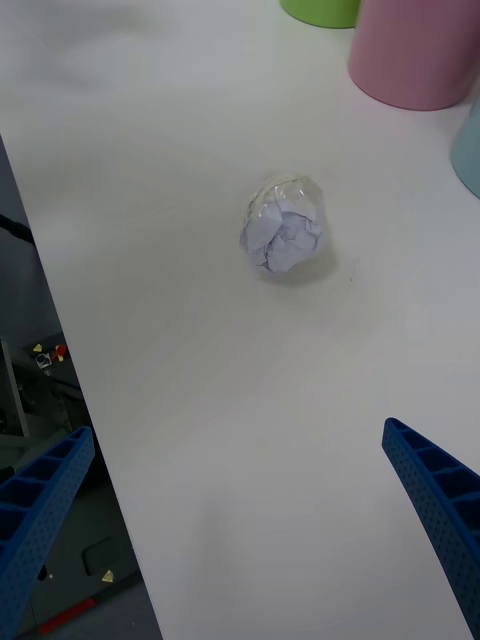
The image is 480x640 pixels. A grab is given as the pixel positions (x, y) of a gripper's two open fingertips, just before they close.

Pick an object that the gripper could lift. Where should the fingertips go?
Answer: [[233, 217], [340, 234]]

